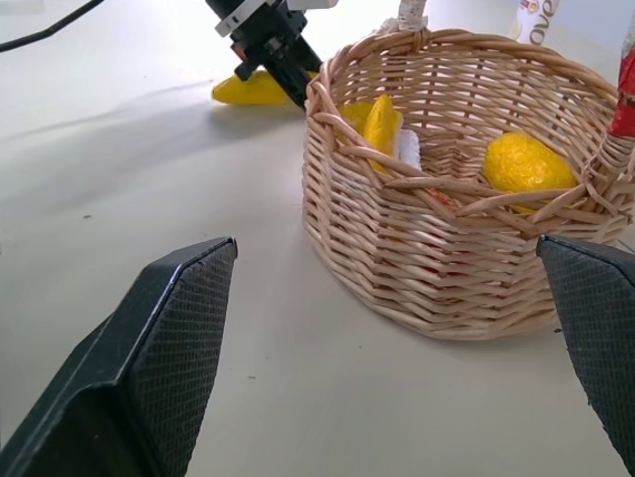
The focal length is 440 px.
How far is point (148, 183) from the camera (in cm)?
30.0
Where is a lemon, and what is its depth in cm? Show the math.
Pixel: (520, 164)
Edges: (483, 165), (562, 158)
Apparent span = sqrt((562 - 483)^2 + (165 - 158)^2) = 79 px
Actual span: about 5.1 cm
Distance from the camera = focal length * actual span / apparent span = 440 * 5.1 / 79 = 28.4 cm
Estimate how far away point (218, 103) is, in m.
0.388
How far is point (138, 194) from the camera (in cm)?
28.9
